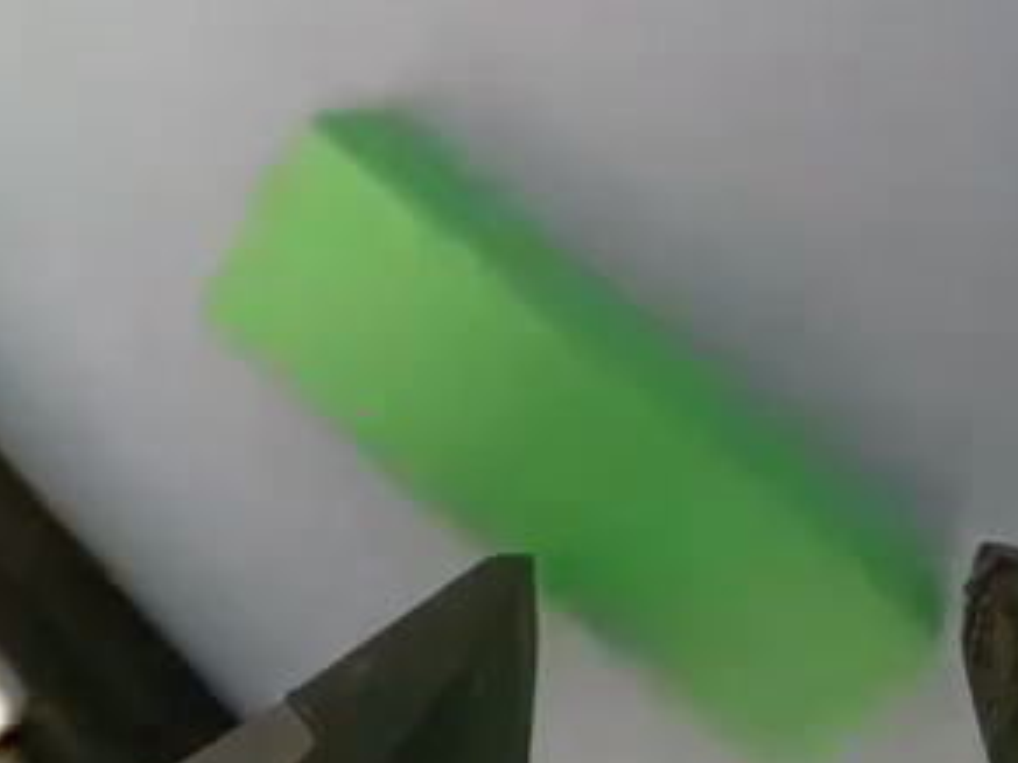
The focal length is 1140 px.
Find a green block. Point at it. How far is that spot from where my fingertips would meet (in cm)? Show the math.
Where the fingertips would meet: at (751, 612), depth ~ 11.0 cm
Green block: at (463, 348), depth ~ 10.3 cm
Forward = object depth - fingertip depth = 10.3 - 11.0 = -0.7 cm
Right of the fingertips ~ -2.7 cm
Down from the fingertips ~ -2.5 cm
Distance = sqrt(forward**2 + right**2 + down**2) = sqrt((-0.7)**2 + (-2.7)**2 + (-2.5)**2) = 3.7 cm
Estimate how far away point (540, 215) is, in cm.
10.4
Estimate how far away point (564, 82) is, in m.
0.099
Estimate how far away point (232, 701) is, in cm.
13.8
